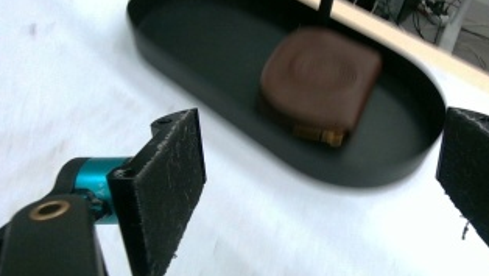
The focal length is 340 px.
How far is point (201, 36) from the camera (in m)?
0.322
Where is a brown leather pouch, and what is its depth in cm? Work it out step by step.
Location: (320, 72)
Opposite edges: (268, 62), (363, 105)
Size in pixels = sqrt((363 - 268)^2 + (105 - 62)^2) = 104 px
True size: about 8.1 cm
Depth = focal length * true size / size in pixels = 340 * 8.1 / 104 = 26.5 cm
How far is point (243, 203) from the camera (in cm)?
21.8
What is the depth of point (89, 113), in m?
0.246
